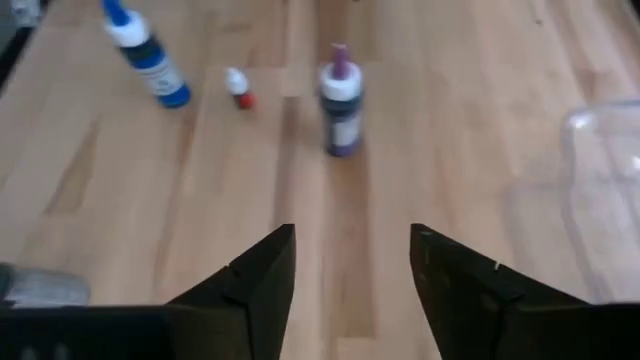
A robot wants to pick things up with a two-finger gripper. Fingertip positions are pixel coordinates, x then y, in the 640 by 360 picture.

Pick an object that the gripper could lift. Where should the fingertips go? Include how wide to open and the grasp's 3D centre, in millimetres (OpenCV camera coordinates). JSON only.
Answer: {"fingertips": [[305, 91], [375, 92]], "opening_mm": 53, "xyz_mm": [11, -67, 244]}

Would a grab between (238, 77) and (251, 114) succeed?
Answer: Yes

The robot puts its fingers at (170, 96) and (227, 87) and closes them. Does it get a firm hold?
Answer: No

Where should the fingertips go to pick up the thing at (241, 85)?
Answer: [[213, 105], [271, 93]]

